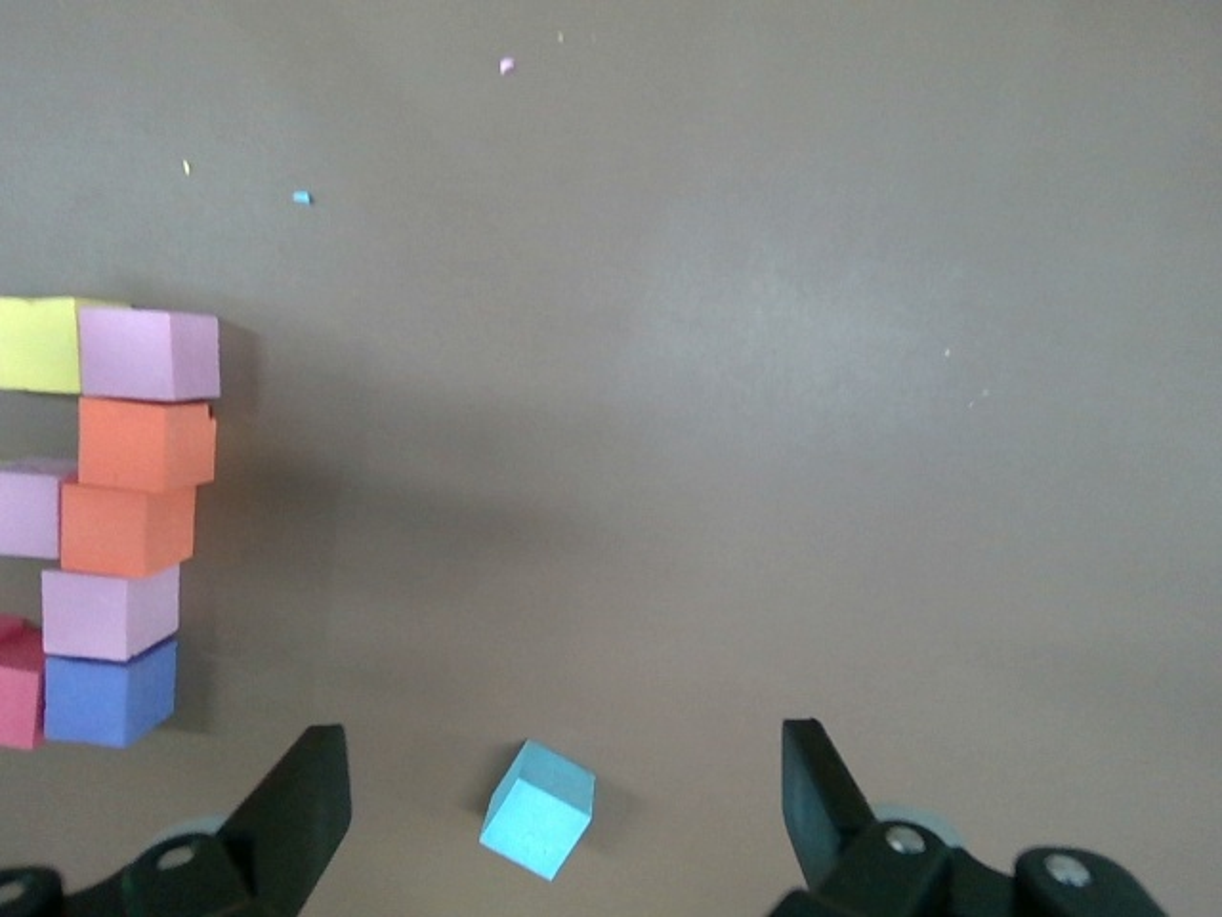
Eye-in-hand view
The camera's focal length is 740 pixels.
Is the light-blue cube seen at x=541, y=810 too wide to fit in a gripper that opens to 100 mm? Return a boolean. False
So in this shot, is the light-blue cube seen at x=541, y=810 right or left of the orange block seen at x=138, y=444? right
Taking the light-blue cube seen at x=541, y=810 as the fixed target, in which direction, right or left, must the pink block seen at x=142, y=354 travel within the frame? right
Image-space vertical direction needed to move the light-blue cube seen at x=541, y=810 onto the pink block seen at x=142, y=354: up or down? up
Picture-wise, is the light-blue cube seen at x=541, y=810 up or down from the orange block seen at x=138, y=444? down
